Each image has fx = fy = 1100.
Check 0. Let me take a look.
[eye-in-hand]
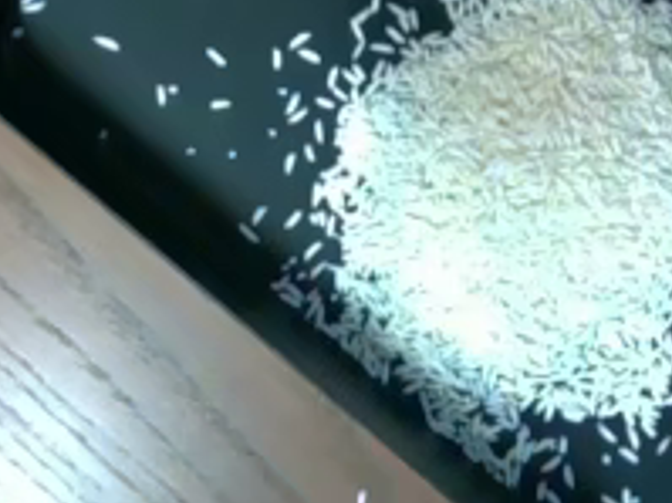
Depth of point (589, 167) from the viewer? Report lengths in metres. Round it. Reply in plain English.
Point (589, 167) sits about 0.31 metres away.
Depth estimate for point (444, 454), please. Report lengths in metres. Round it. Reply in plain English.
Looks like 0.31 metres.
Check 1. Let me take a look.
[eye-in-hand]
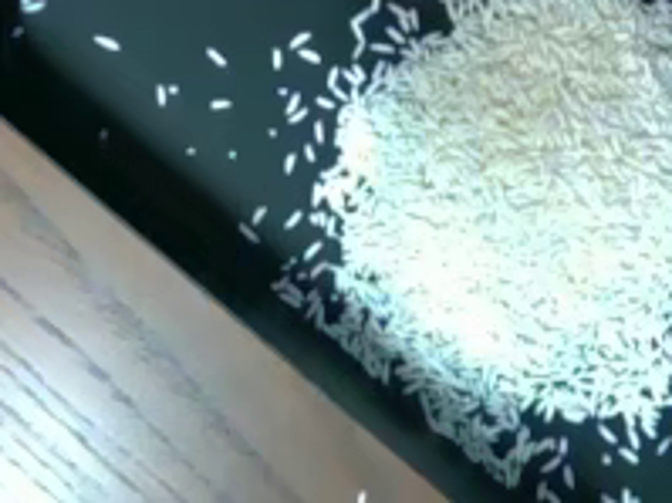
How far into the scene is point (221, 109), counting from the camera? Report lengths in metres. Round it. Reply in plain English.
Approximately 0.31 metres.
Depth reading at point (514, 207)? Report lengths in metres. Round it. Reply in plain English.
It's about 0.31 metres away.
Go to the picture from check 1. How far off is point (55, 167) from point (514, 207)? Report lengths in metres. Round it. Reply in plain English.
About 0.13 metres apart.
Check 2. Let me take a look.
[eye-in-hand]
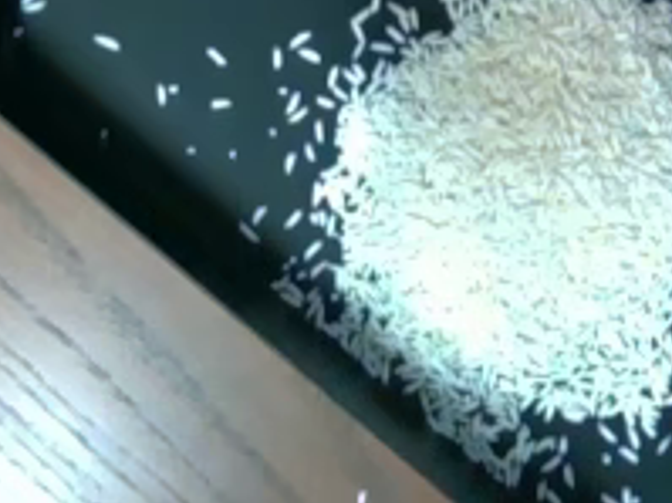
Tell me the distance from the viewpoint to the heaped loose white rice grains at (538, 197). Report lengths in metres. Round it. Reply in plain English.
Roughly 0.31 metres.
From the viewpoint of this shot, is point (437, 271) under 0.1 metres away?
No.
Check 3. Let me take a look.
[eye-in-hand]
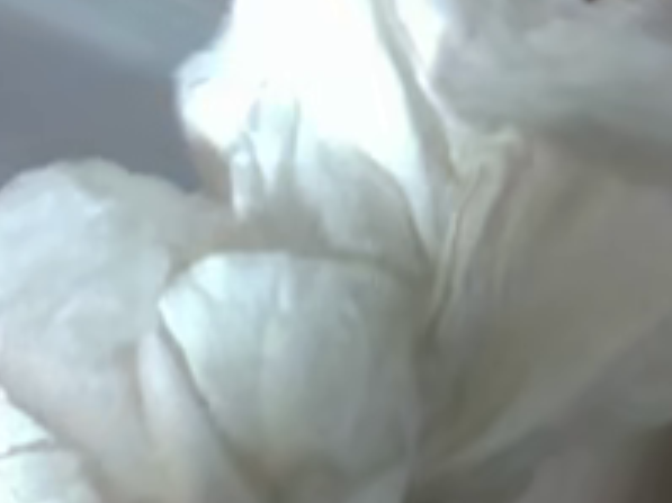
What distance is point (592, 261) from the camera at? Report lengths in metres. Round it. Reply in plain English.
Roughly 0.11 metres from the viewpoint.
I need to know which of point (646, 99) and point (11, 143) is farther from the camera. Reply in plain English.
My answer is point (11, 143).
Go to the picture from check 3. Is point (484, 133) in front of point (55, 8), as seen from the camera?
Yes.
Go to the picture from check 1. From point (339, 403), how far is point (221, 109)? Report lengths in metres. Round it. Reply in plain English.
That's roughly 0.09 metres.
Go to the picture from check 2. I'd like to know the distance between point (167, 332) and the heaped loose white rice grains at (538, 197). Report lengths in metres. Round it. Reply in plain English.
Best guess: 0.11 metres.
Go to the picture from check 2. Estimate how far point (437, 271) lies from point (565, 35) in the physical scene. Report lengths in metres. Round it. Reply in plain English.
The distance is about 0.08 metres.
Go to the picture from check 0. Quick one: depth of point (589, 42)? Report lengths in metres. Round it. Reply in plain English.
Its depth is about 0.31 metres.
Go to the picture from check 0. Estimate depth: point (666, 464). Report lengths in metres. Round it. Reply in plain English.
Its depth is about 0.32 metres.
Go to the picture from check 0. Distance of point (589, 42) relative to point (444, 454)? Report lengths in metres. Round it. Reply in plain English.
0.12 metres
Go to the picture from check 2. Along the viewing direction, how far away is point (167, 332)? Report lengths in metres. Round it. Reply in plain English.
0.31 metres or so.
